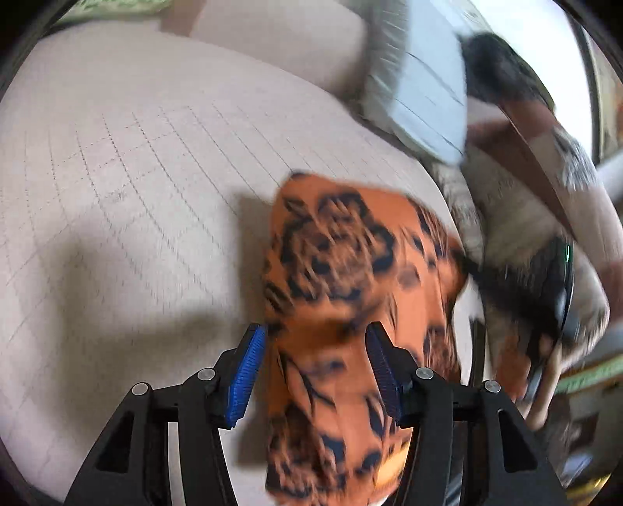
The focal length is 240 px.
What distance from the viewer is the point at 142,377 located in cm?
10.4

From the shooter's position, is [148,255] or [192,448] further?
[148,255]

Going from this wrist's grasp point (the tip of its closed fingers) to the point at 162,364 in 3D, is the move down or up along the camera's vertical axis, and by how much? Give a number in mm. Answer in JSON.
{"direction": "down", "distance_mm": 25}

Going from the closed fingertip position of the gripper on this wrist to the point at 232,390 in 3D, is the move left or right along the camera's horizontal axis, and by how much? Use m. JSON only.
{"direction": "left", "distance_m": 0.026}

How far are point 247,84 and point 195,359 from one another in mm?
339

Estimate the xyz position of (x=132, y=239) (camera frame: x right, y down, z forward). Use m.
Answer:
(-0.120, -0.016, 0.126)

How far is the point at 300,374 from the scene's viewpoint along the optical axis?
11.8 centimetres

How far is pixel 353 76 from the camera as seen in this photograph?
0.435 metres

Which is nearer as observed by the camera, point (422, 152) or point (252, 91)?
point (252, 91)

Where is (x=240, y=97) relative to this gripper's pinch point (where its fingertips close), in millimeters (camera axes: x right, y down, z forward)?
(-93, -244, 109)

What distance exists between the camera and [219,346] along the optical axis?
0.142 metres

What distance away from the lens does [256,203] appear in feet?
0.660

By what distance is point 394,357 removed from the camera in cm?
8.2

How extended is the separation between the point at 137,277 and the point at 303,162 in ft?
0.679

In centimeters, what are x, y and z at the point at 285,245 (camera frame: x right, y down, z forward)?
(-1.8, -1.2, 14.8)

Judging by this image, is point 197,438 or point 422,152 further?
point 422,152

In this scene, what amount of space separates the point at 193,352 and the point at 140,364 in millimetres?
37

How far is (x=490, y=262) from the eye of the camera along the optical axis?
0.559 m

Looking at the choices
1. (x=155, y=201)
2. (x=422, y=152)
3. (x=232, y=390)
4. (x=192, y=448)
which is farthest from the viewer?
(x=422, y=152)

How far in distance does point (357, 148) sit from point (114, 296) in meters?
0.367

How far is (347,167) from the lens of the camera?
0.306 m

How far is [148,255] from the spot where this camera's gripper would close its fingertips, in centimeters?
11.6

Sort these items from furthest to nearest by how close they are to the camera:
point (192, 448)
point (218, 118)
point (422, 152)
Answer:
point (422, 152)
point (218, 118)
point (192, 448)

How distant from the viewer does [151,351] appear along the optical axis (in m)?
0.113

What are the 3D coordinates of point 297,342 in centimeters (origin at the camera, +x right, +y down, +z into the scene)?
(-0.9, 4.3, 12.6)

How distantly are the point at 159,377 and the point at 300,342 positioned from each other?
0.293ft

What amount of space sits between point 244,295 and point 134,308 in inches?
3.12
